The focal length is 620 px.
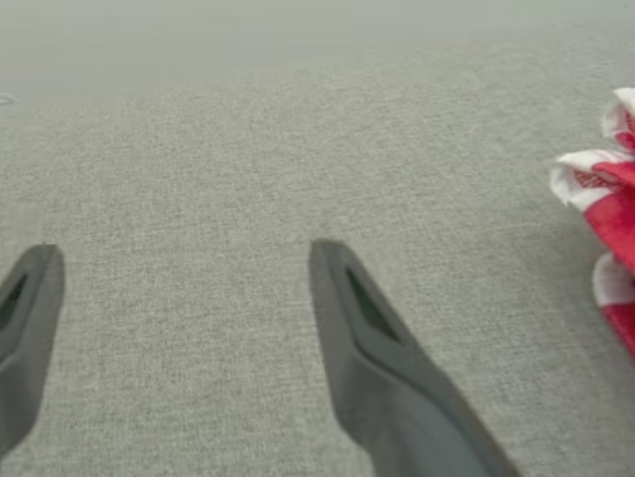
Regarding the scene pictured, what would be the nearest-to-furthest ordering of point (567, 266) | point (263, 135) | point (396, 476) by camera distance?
1. point (396, 476)
2. point (567, 266)
3. point (263, 135)

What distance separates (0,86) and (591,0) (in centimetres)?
66.7

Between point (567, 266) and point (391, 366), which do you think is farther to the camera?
point (567, 266)

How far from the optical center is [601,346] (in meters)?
0.223

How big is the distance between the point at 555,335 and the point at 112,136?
0.228m

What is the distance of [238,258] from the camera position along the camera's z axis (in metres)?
0.245

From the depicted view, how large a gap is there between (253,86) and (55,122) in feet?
0.404

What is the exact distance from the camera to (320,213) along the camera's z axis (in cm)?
27.0

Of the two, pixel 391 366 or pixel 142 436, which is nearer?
pixel 391 366

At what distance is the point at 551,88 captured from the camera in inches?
14.18

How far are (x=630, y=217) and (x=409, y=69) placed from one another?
20.9 cm

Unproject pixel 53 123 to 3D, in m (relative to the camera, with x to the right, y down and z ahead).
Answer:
(-0.155, -0.069, 0.345)

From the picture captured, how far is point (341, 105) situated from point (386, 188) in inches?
3.41

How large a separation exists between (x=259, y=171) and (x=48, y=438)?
15.6cm

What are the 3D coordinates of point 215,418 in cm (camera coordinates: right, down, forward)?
(-3.1, 5.6, 19.2)

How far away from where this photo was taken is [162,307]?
0.734 feet

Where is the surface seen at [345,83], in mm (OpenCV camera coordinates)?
(16, -92, 377)

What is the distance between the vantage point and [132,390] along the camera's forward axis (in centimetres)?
19.6

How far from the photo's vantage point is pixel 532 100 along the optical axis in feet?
1.148

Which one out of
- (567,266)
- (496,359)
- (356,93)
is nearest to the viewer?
(496,359)

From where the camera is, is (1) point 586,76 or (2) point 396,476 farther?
(1) point 586,76

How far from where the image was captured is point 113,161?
0.300 metres

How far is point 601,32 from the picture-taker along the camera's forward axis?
427 mm
